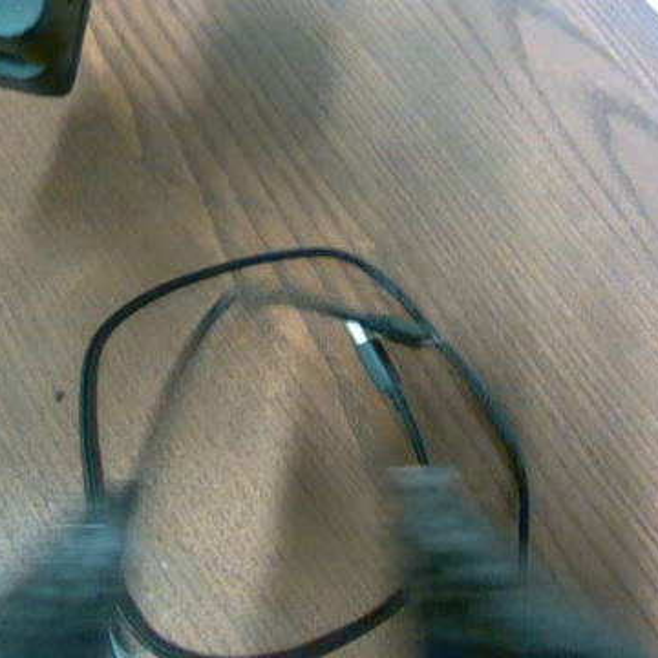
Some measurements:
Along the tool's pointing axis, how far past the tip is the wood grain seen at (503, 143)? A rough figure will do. Around 25 cm to go.
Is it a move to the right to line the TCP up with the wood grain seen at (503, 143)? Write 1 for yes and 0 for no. 1
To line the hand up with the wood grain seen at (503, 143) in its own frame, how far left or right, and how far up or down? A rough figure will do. You'd move 13 cm right and 3 cm up.
